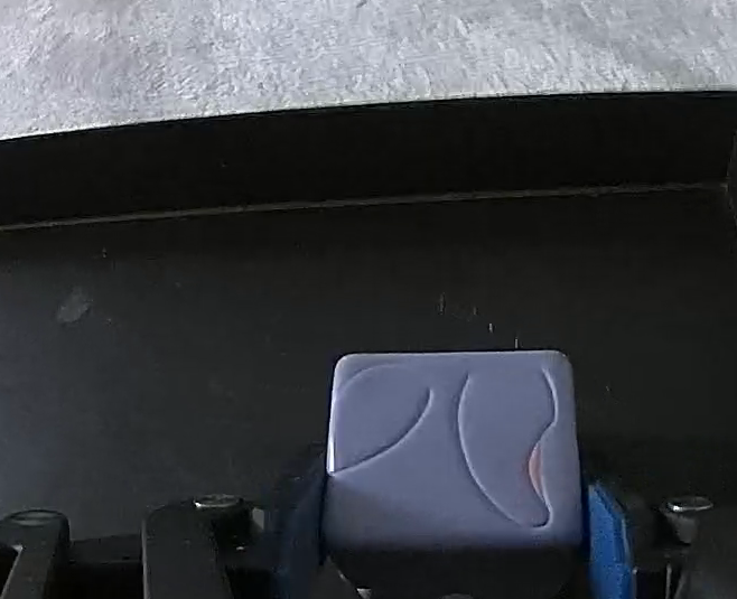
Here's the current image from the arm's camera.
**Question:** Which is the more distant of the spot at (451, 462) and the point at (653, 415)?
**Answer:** The point at (653, 415)

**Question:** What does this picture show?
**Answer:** A rounded, purplish-grey block with curved lines on its face sits between dark and blue gripper fingers, above a black surface with a raised edge and a pale, fuzzy area beyond it.

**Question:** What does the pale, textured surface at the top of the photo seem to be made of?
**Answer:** soft, fuzzy fabric

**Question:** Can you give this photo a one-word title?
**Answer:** Grasp

